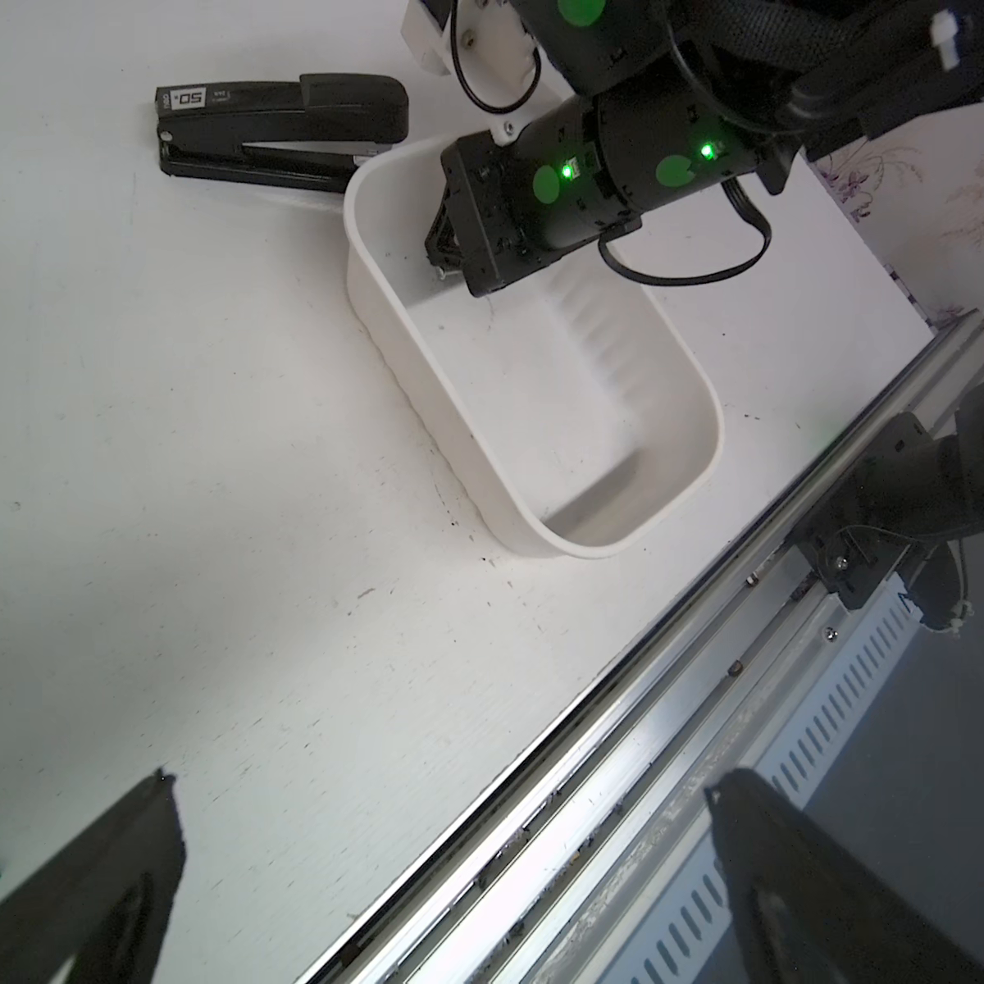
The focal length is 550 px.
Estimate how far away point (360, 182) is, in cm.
29.2
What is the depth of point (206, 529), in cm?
28.4
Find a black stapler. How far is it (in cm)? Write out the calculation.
Position in the image: (219, 120)
Opposite edges: (157, 133), (407, 133)
Apparent span = 407 - 157 = 250 px
Physical span ≈ 14.6 cm
Distance from the camera = focal length · physical span / apparent span = 550 · 14.6 / 250 = 32.1 cm
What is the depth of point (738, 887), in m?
0.088
